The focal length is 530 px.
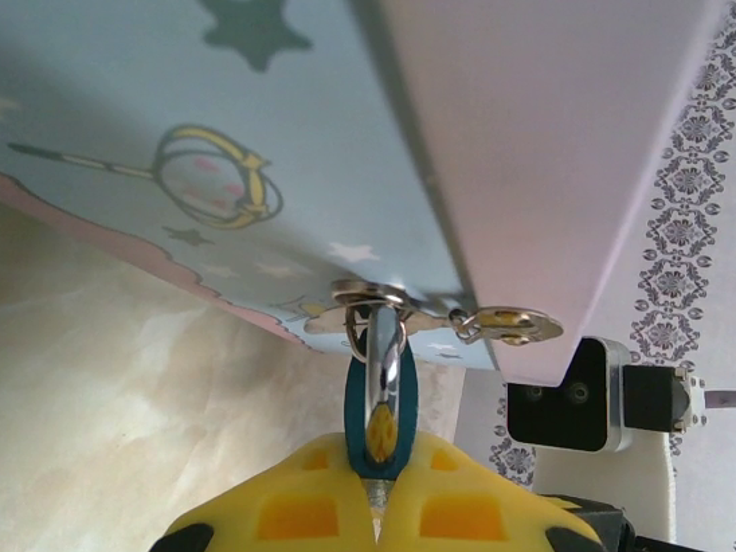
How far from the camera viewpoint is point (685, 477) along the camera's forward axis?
0.571 metres

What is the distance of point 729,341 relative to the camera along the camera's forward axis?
0.565m

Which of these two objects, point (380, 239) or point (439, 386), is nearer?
point (380, 239)

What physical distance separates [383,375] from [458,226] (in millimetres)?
27

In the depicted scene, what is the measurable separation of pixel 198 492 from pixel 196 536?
9.2cm

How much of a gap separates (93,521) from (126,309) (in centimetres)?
4.5

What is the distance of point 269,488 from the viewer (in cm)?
7.3

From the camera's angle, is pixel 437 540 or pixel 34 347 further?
pixel 34 347

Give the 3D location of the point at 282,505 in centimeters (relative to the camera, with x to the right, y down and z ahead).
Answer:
(-1.2, 3.1, 7.2)

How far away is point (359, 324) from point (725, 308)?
0.625 metres

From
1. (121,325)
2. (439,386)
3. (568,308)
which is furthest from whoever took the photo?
(439,386)

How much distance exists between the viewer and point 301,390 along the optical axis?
0.196m

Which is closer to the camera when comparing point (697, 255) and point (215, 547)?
point (215, 547)

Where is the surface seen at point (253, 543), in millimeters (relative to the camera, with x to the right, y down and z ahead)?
(-13, 31, 60)

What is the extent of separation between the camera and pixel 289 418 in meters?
0.190

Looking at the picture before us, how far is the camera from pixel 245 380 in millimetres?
158

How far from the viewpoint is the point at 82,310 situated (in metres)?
0.100

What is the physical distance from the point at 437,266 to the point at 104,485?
8.9cm

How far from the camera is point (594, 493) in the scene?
0.622 feet

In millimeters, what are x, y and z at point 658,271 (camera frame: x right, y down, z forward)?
(331, -5, 593)

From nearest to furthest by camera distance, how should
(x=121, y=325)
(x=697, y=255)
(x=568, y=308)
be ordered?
(x=568, y=308)
(x=121, y=325)
(x=697, y=255)

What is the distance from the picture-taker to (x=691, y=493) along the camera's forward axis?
56.9 centimetres

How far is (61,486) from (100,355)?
2.6cm
